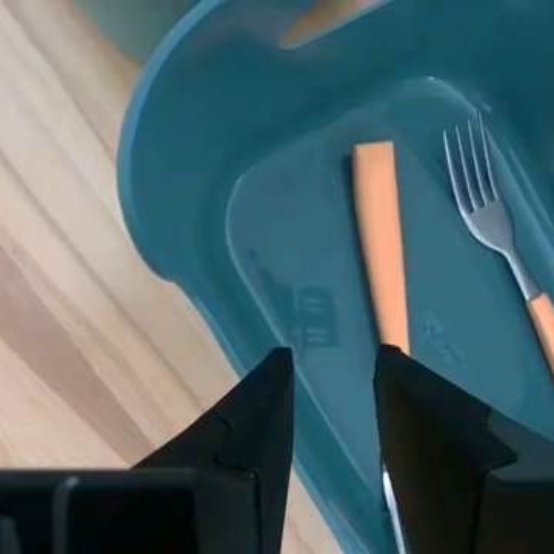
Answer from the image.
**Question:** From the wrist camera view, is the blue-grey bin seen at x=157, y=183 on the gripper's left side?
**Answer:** Yes

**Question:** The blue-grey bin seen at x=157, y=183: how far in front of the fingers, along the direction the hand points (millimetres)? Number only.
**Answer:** 33

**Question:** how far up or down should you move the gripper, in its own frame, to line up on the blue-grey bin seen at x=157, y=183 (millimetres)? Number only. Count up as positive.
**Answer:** 34

